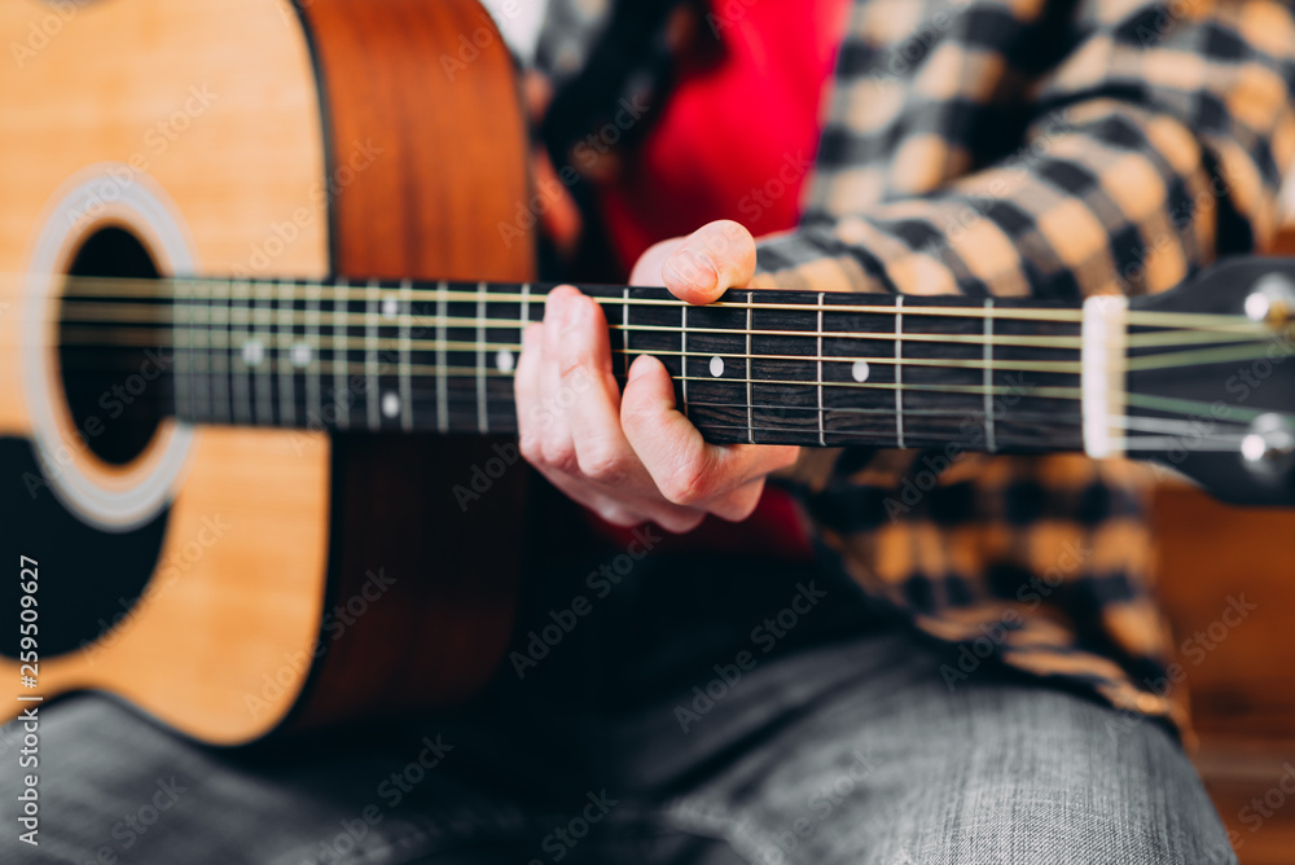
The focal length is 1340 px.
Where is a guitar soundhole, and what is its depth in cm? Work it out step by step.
Location: (115, 346)
Endpoints: (110, 227), (118, 462)
Size in pixels = √((118 − 110)² + (462 − 227)²) = 235 px
Real size ≈ 10.6 cm
Depth = focal length × real size ÷ size in pixels = 1340 × 10.6 ÷ 235 = 60.4 cm
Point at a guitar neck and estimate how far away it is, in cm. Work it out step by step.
Location: (699, 350)
Endpoints: (62, 326), (1080, 381)
Size in pixels = √((1080 − 62)² + (381 − 326)²) = 1019 px
Real size ≈ 31.4 cm
Depth = focal length × real size ÷ size in pixels = 1340 × 31.4 ÷ 1019 = 41.3 cm
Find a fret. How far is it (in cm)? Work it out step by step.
Location: (820, 378)
Endpoints: (820, 293), (821, 444)
Size in pixels = √((821 − 820)² + (444 − 293)²) = 151 px
Real size ≈ 4.5 cm
Depth = focal length × real size ÷ size in pixels = 1340 × 4.5 ÷ 151 = 39.9 cm
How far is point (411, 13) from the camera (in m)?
0.563
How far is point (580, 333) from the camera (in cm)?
41.3
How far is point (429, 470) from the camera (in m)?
0.526
